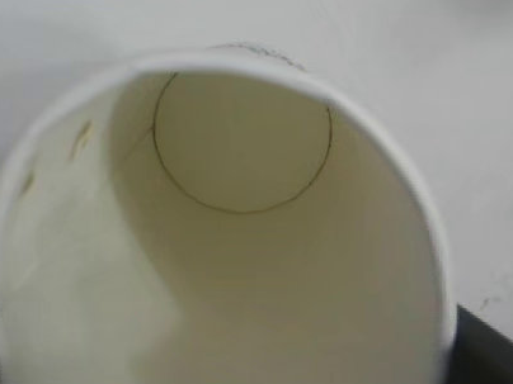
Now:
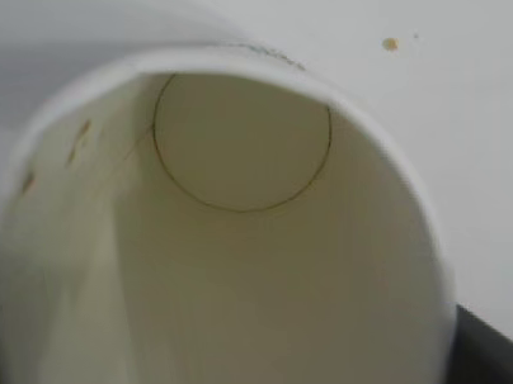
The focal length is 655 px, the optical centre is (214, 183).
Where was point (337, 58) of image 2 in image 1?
hidden
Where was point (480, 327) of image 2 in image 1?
on the gripper
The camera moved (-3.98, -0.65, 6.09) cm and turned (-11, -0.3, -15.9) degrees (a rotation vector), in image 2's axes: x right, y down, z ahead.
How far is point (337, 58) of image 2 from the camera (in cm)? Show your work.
In image 1: hidden, so can't triangulate
Estimated depth ≈ 24.4 cm
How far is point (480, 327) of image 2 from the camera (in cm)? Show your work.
In image 1: it moves with the camera, so can't triangulate
Estimated depth ≈ 10.4 cm
